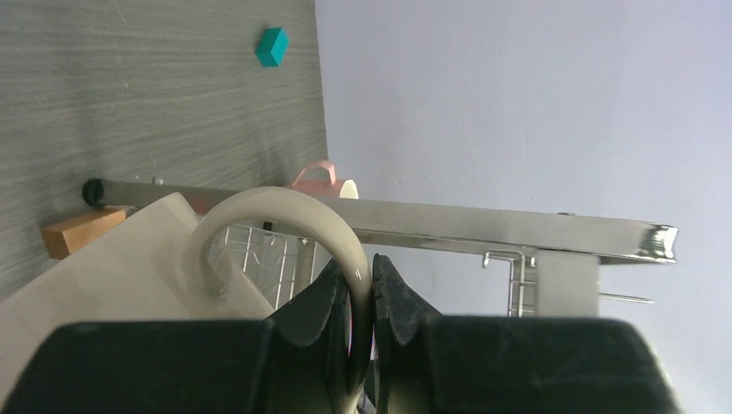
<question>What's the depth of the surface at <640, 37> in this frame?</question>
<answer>~56.5 centimetres</answer>
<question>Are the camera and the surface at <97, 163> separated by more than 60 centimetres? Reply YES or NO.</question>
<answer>NO</answer>
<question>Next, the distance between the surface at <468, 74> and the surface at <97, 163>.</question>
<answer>~56.7 centimetres</answer>
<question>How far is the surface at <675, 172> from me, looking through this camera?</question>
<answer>~60.8 centimetres</answer>
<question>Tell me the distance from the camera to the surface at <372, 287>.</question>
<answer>~10.3 centimetres</answer>
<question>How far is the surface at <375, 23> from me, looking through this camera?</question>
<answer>~66.8 centimetres</answer>
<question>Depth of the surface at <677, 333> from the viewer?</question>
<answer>~68.7 centimetres</answer>
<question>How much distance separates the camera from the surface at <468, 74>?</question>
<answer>~65.3 centimetres</answer>
